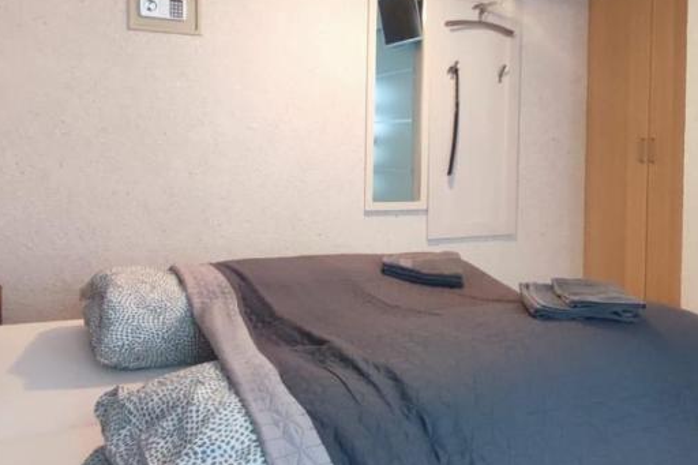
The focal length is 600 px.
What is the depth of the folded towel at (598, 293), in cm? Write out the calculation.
Opposite edges: (555, 294), (639, 298)
True span ≈ 21.8 cm
Span in the image = √((639 − 555)² + (298 − 294)²) = 84 px
Depth = focal length × true span ÷ span in the image = 600 × 21.8 ÷ 84 = 155.7 cm
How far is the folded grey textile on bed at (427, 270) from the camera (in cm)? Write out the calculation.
Opposite edges: (380, 270), (462, 270)
True span ≈ 27.6 cm
Span in the image = 462 − 380 = 82 px
Depth = focal length × true span ÷ span in the image = 600 × 27.6 ÷ 82 = 202.0 cm
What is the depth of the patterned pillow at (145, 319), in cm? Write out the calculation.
Opposite edges: (88, 341), (207, 341)
True span ≈ 32.1 cm
Span in the image = 207 − 88 = 119 px
Depth = focal length × true span ÷ span in the image = 600 × 32.1 ÷ 119 = 161.8 cm
